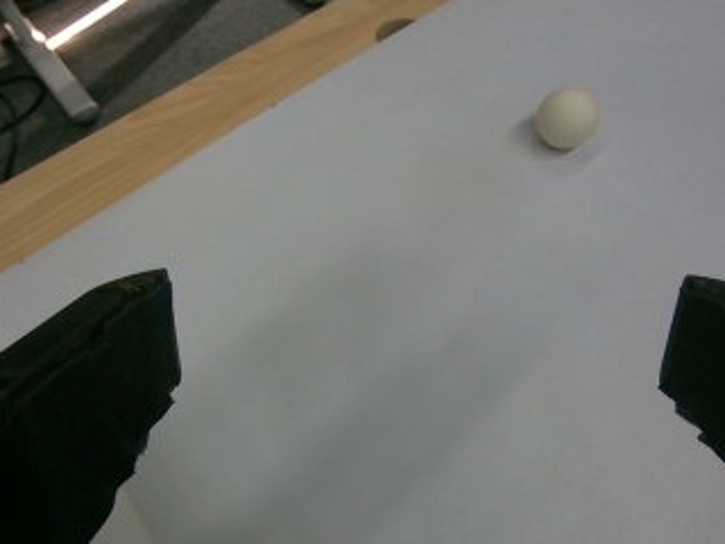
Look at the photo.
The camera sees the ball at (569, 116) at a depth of 31.5 cm.
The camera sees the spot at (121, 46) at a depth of 144.2 cm.
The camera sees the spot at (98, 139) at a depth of 39.6 cm.
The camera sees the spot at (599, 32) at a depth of 40.6 cm.
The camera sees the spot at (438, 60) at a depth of 39.5 cm.
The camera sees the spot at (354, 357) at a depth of 27.4 cm.
